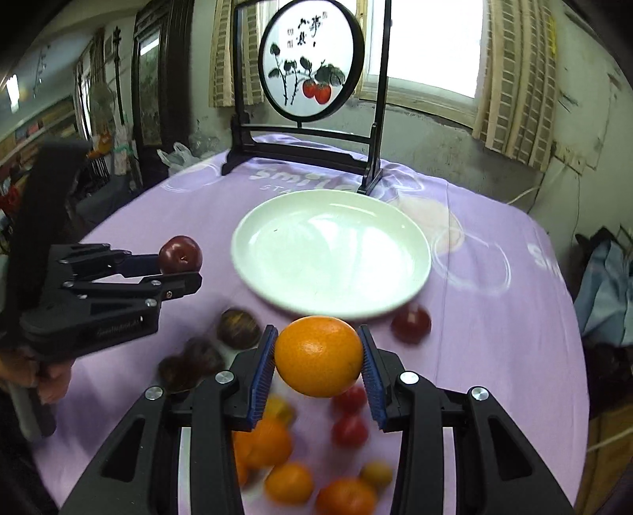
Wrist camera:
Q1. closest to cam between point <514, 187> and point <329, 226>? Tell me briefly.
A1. Closer: point <329, 226>

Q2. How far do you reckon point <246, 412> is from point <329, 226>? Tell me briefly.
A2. Just about 32.7 centimeters.

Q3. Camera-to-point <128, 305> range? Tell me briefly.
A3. Roughly 9.9 centimeters.

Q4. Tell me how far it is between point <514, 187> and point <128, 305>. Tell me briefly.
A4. About 123.5 centimeters apart.

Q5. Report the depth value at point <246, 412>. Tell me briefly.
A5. It's about 6.1 centimeters away.

